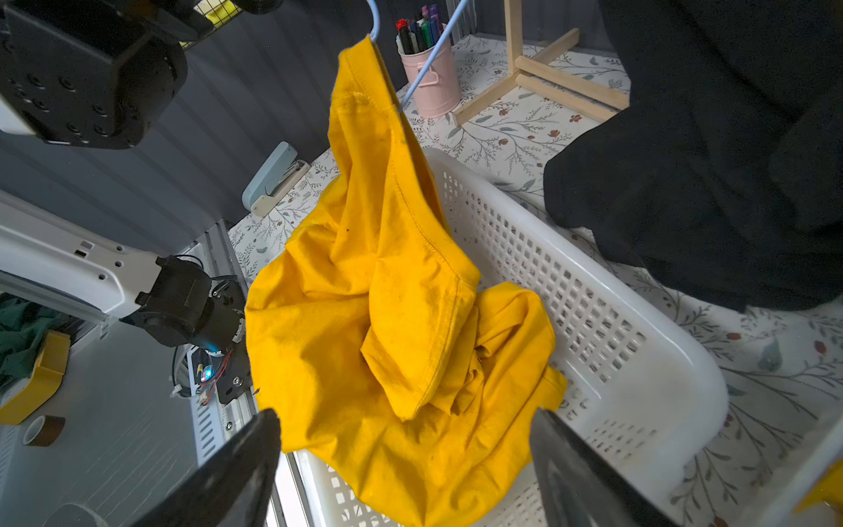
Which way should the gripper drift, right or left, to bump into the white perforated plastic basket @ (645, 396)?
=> right
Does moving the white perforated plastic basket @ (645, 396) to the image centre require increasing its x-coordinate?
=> no
